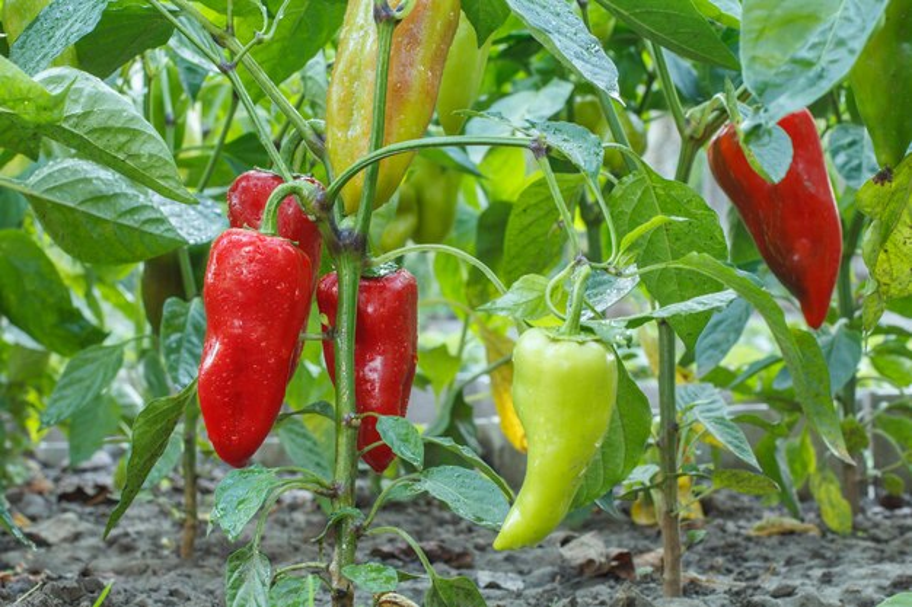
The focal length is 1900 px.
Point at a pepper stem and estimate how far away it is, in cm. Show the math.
Position in the image: (667, 460)
Endpoints: (665, 320), (673, 594)
Apparent span = √((673 - 665)² + (594 - 320)²) = 274 px
Physical span ≈ 16.7 cm
Distance = focal length × physical span / apparent span = 1900 × 16.7 / 274 = 115.8 cm
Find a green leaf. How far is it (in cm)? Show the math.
Position in the image: (791, 350)
Endpoints: (701, 254), (850, 460)
Apparent span = √((850 - 701)² + (460 - 254)²) = 254 px
Physical span ≈ 12.7 cm
Distance = focal length × physical span / apparent span = 1900 × 12.7 / 254 = 95.0 cm
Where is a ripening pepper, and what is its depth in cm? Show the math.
Position in the image: (251, 336)
Endpoints: (233, 465), (262, 235)
Apparent span = √((262 - 233)² + (465 - 235)²) = 232 px
Physical span ≈ 11.4 cm
Distance = focal length × physical span / apparent span = 1900 × 11.4 / 232 = 93.4 cm
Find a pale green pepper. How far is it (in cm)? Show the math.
Position in the image: (555, 425)
Endpoints: (529, 545), (576, 338)
Apparent span = √((576 - 529)² + (545 - 338)²) = 212 px
Physical span ≈ 9.7 cm
Distance = focal length × physical span / apparent span = 1900 × 9.7 / 212 = 86.9 cm
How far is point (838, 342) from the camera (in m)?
1.355
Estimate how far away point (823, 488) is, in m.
1.451
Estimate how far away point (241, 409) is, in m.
0.935
